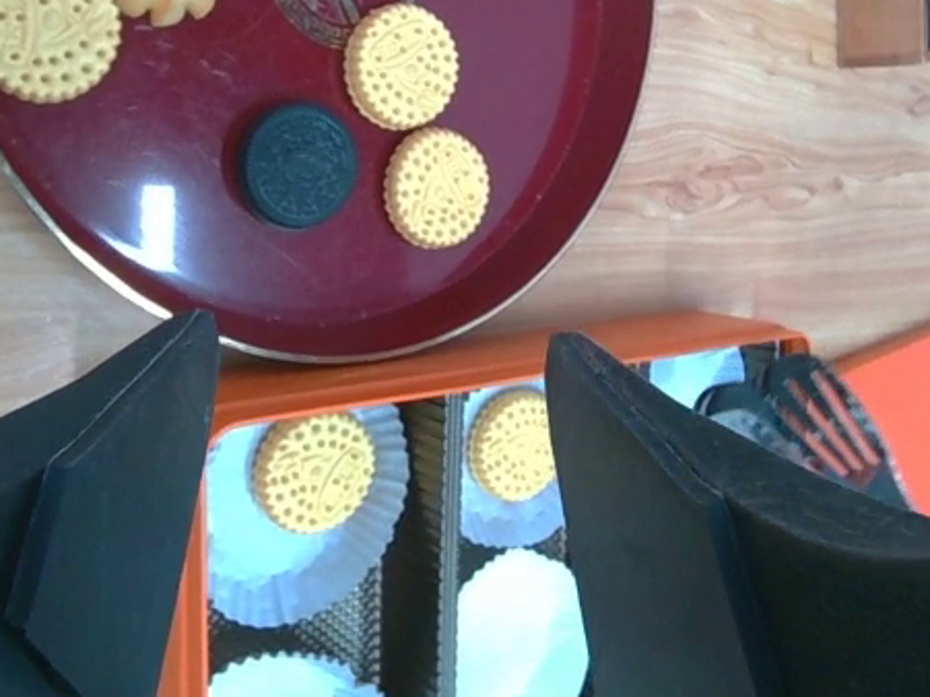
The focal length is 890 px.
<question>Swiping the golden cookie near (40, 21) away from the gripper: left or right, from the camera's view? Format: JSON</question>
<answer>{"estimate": "left"}</answer>
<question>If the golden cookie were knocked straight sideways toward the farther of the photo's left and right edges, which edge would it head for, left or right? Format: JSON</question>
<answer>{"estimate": "right"}</answer>
